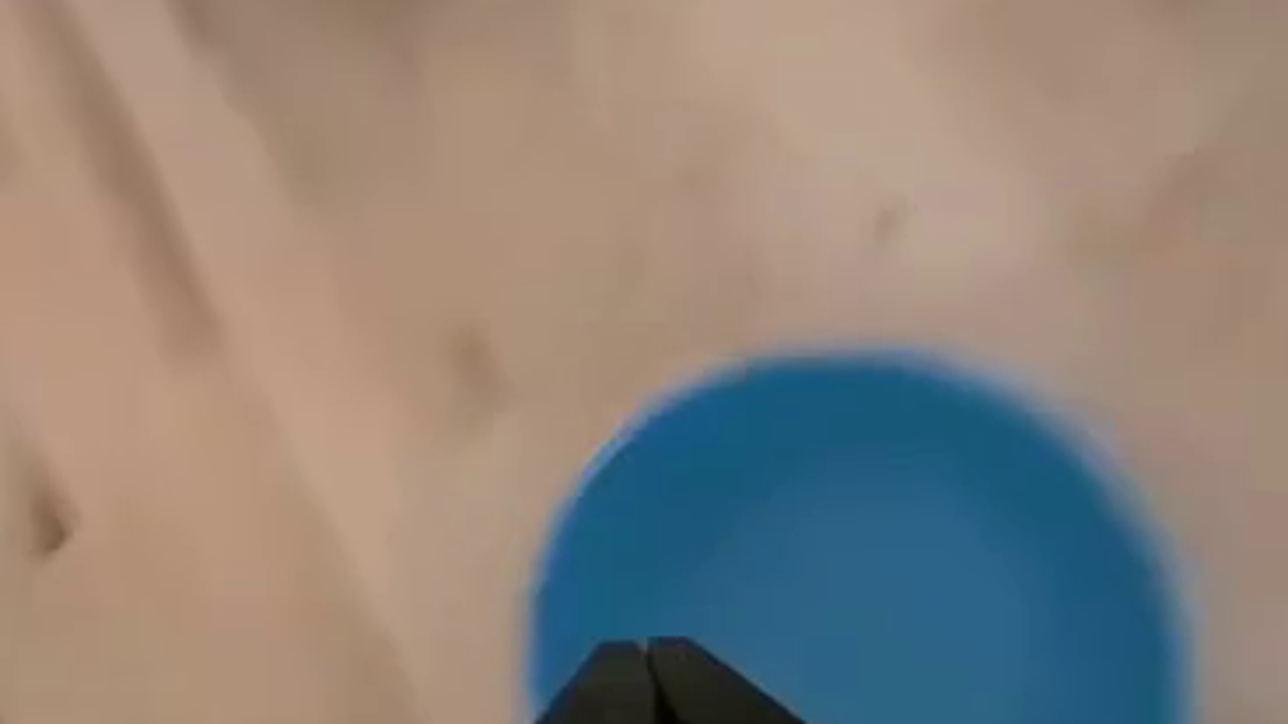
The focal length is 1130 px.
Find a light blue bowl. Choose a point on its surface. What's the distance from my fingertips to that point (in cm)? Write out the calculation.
Where the fingertips would meet: pixel (635, 682), depth ≈ 10.9 cm
Light blue bowl: pixel (845, 519), depth ≈ 31.0 cm
Ahead = object depth - fingertip depth = 31.0 - 10.9 = 20.1 cm
Right of the fingertips ≈ 7.7 cm
Down from the fingertips ≈ -1.0 cm
Straight-line distance = √(ahead² + right² + down²) = √(20.1² + 7.7² + (-1.0)²) = 21.5 cm
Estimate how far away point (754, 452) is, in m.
0.291
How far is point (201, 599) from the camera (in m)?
0.394
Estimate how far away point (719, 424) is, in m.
0.276
